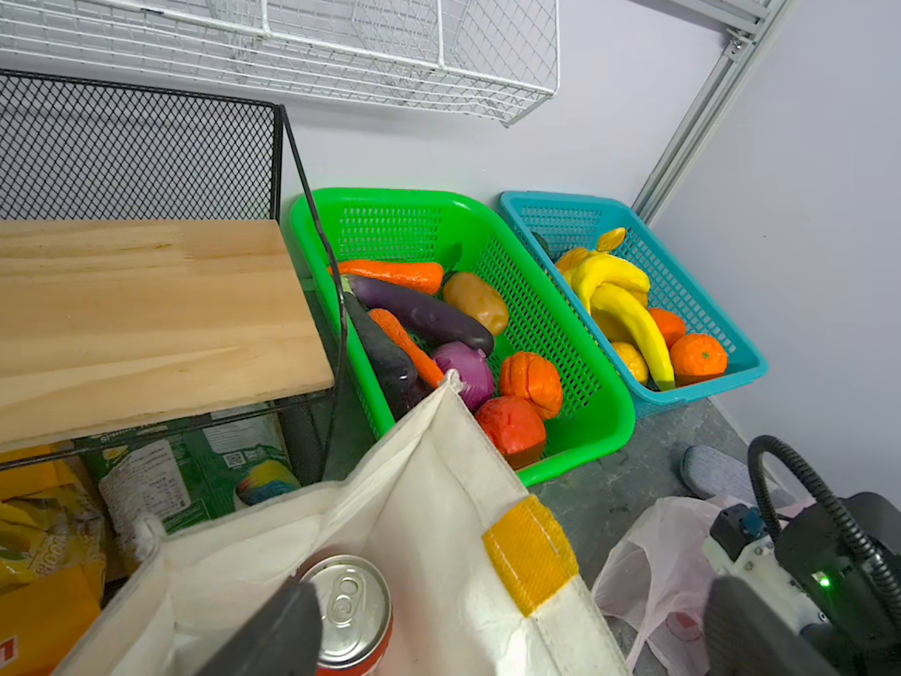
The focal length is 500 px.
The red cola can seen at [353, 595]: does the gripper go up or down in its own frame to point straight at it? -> down
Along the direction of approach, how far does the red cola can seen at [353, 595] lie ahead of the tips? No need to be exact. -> 13 cm
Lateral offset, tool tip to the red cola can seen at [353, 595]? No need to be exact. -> 8 cm to the left
